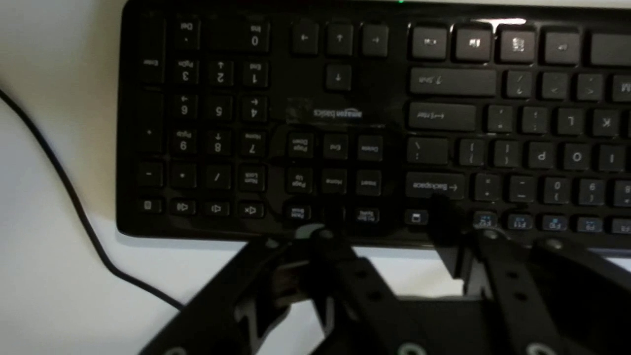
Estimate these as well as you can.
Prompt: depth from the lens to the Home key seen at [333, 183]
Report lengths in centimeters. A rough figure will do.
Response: 20 cm.

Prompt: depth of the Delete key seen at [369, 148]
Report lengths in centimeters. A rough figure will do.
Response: 20 cm.

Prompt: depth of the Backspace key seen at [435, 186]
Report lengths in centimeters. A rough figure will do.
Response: 20 cm.

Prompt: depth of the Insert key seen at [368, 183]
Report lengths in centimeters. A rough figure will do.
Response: 20 cm.

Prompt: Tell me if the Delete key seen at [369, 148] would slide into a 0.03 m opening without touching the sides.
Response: Yes.

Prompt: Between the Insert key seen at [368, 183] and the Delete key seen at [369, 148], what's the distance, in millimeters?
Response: 19 mm.

